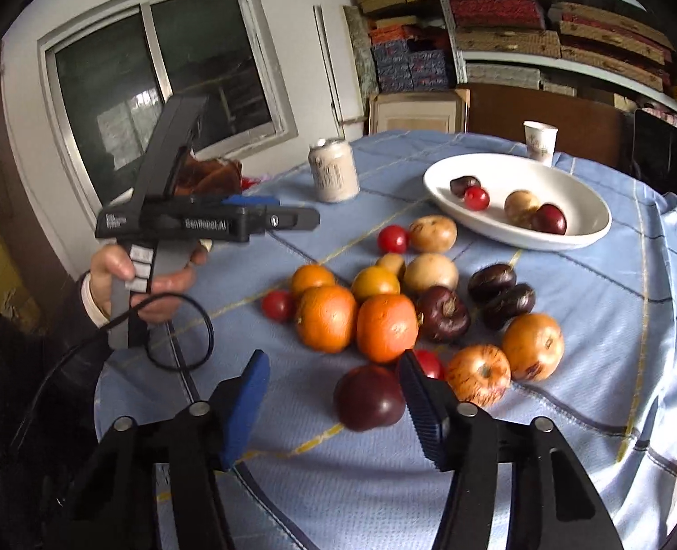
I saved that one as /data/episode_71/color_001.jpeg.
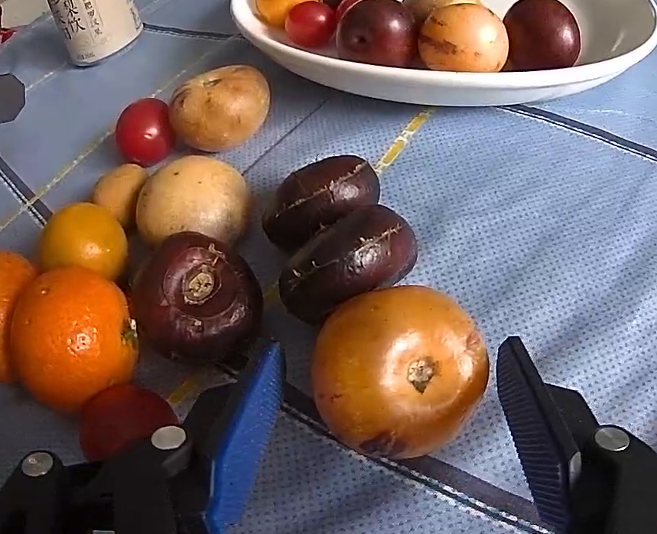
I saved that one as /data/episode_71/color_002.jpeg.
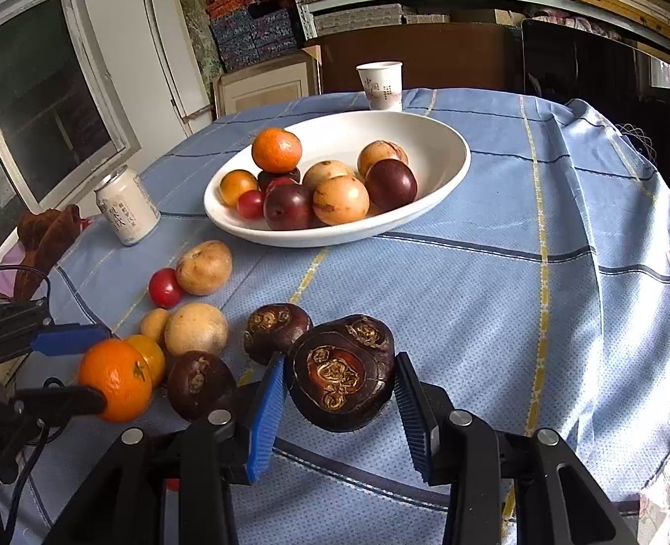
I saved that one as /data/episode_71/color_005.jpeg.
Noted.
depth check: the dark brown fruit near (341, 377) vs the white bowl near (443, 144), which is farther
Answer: white bowl
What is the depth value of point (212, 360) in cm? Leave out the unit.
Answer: 15.6
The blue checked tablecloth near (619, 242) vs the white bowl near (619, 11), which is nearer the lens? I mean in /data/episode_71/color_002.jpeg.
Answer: blue checked tablecloth
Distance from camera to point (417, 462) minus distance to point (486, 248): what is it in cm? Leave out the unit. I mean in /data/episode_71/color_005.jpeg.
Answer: -12.4
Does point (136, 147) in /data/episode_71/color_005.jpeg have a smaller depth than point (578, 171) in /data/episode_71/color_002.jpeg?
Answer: nope
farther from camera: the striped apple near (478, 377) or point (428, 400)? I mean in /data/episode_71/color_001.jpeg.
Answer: striped apple near (478, 377)
